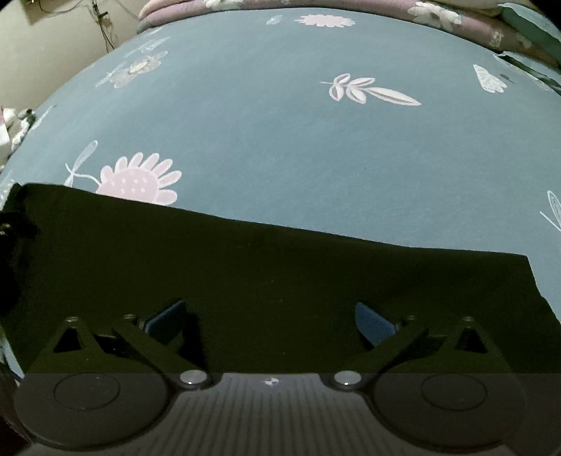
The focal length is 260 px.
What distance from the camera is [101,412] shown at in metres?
0.04

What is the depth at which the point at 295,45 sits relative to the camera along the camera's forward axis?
0.37 metres

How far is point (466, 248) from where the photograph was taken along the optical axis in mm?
155

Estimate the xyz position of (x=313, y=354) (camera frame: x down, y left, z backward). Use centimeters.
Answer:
(6.3, -2.3, -13.5)

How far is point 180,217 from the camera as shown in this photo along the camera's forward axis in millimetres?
192

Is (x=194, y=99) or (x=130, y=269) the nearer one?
(x=130, y=269)

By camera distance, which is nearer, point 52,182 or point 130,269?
point 130,269

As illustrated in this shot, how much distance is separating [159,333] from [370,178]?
0.18 meters

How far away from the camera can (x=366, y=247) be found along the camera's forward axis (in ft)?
0.51

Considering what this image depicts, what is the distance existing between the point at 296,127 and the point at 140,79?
1.357 feet

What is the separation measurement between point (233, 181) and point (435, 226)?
0.553ft

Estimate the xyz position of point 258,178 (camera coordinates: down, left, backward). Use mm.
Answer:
(-53, 12, -216)

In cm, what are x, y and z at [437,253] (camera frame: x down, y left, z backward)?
(0.8, -10.3, -13.9)

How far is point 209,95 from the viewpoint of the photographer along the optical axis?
30.9cm

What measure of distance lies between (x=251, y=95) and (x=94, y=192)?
0.737ft

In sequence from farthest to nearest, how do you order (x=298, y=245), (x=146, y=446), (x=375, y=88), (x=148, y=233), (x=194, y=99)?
(x=194, y=99), (x=375, y=88), (x=148, y=233), (x=298, y=245), (x=146, y=446)

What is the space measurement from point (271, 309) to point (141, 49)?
912 millimetres

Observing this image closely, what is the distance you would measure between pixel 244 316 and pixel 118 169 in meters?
0.24

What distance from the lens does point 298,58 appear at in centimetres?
33.6

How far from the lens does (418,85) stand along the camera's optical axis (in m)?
0.27

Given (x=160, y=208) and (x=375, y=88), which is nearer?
(x=160, y=208)

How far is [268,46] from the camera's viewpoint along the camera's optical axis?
38.3cm

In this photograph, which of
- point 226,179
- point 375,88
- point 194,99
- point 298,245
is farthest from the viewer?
point 194,99
